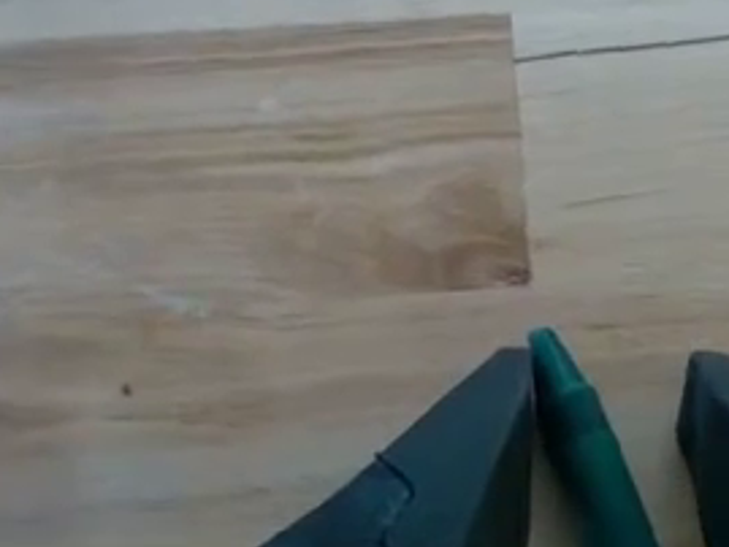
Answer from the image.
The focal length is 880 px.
1. I need to know which of the spot at pixel x=540, y=47 and the green pen at x=584, y=496 is farther from the camera.
The spot at pixel x=540, y=47
2. The spot at pixel x=616, y=215 and the spot at pixel x=128, y=58: which of them is farther from the lens?
The spot at pixel x=128, y=58
3. Camera-to-spot at pixel x=294, y=41 range? In inches, please. Round it.
Around 5 inches
